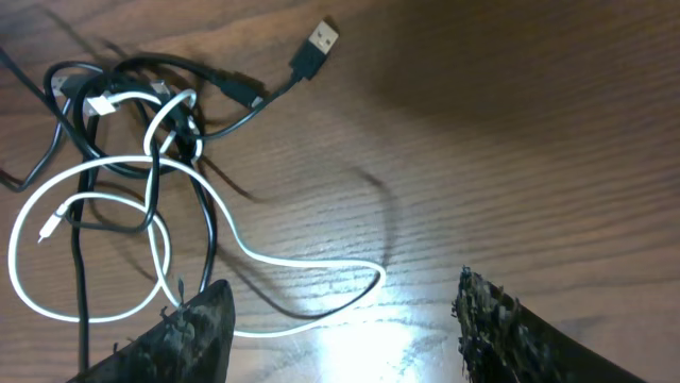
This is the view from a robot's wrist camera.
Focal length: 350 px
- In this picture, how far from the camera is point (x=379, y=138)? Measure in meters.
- 0.186 m
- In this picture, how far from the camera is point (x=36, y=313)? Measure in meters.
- 0.248 m
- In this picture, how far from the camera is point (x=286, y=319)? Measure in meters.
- 0.211 m
